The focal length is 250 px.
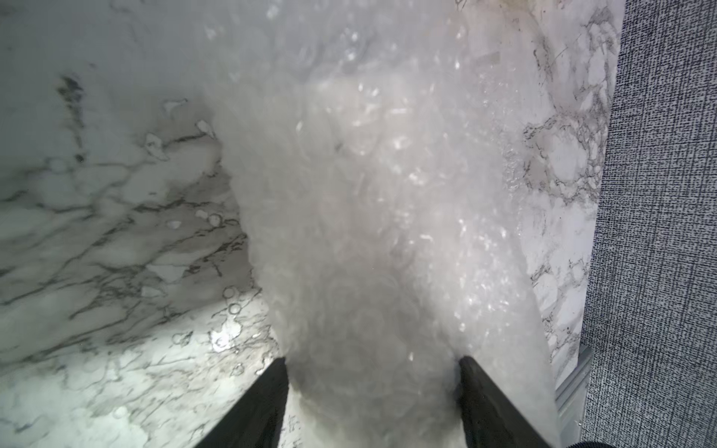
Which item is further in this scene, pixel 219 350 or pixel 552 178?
pixel 552 178

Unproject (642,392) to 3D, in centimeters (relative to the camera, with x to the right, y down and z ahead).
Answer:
(48.6, 27.1, 43.6)

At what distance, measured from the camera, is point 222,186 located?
0.10 metres

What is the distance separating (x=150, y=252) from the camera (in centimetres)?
9.5

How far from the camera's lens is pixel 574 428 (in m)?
0.49

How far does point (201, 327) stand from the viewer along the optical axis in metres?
0.11

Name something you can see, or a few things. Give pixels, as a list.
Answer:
- bubble wrap roll (368,232)

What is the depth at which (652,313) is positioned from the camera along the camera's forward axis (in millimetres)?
413

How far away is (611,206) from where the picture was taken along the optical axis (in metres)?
0.43

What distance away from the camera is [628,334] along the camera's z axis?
44.2 centimetres

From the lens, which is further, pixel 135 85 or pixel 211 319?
pixel 211 319

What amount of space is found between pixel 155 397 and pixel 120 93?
4.36 inches

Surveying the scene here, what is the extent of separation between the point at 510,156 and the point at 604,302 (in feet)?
1.43

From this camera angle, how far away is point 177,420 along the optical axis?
110mm

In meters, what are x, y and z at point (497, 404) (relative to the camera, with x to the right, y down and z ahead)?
(0.037, 0.046, 0.070)

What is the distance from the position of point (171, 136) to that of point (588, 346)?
69.4 centimetres

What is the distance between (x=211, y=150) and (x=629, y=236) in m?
0.60

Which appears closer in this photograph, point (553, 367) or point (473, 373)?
point (473, 373)
